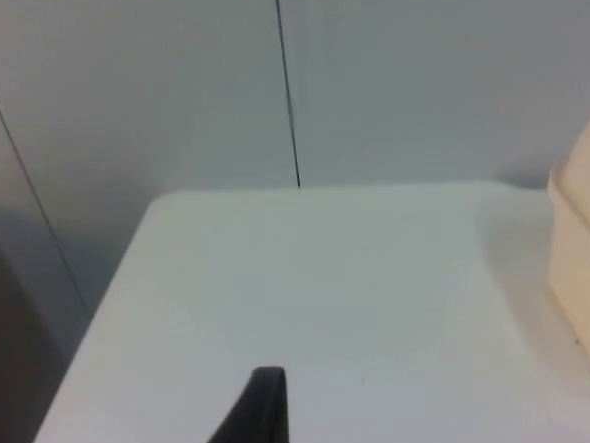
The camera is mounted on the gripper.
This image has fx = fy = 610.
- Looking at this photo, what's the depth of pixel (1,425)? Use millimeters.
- 1287 millimeters from the camera.
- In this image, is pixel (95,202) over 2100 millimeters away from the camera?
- No
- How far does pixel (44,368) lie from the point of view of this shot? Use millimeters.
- The depth is 1179 millimeters.
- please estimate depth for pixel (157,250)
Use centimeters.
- About 79.0 centimeters.
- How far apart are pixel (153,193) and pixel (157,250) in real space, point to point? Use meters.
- Best guess: 0.146 meters.
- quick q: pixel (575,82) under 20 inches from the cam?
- No
